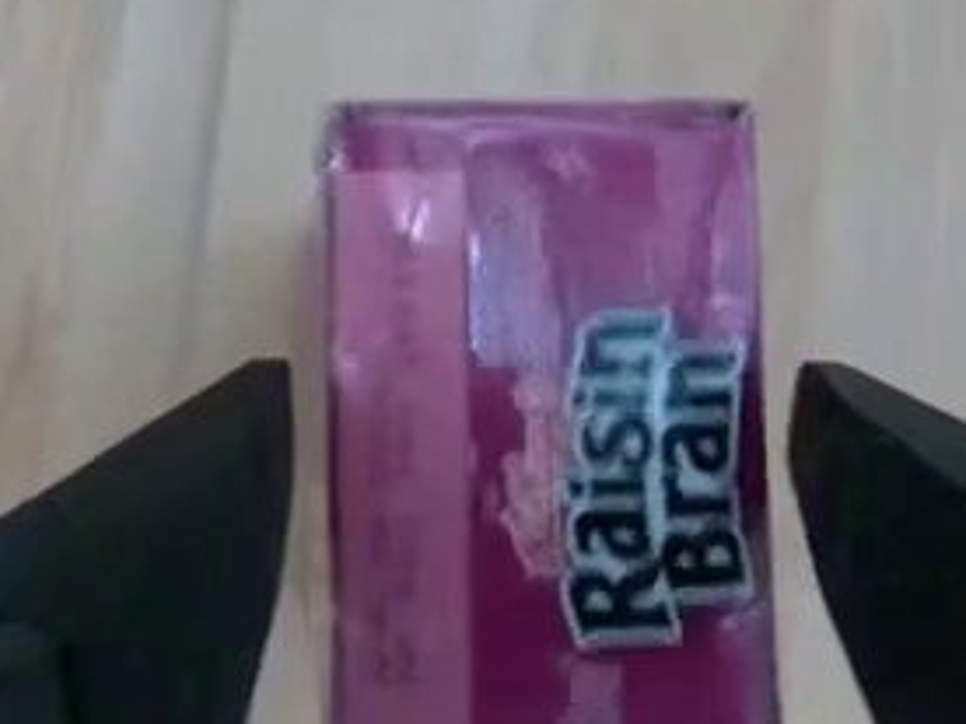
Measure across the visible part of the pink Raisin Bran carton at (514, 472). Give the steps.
True size: about 3.7 cm
Opposite edges: (330, 475), (764, 470)
Size in pixels = sqrt((764 - 330)^2 + (475 - 470)^2) = 434 px
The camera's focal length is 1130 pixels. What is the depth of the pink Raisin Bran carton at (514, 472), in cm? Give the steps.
Depth = focal length * true size / size in pixels = 1130 * 3.7 / 434 = 9.6 cm
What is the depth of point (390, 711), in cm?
9.3
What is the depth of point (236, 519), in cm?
8.2
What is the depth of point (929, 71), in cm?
24.5
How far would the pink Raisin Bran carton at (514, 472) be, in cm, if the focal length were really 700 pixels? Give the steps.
Depth = focal length * true size / size in pixels = 700 * 3.7 / 434 = 6.0 cm
